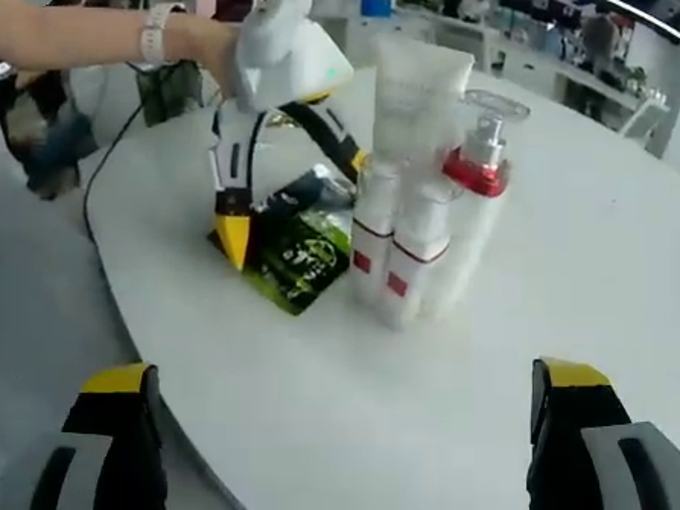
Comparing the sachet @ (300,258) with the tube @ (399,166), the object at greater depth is the sachet.
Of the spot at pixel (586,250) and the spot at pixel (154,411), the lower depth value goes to the spot at pixel (154,411).
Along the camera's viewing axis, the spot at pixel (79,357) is 199 mm out.
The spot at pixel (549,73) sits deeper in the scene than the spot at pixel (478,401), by 1388 mm.
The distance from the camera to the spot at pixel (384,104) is 179 mm.
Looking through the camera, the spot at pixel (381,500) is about 149 mm away.
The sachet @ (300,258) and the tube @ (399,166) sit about 129 mm from each other.
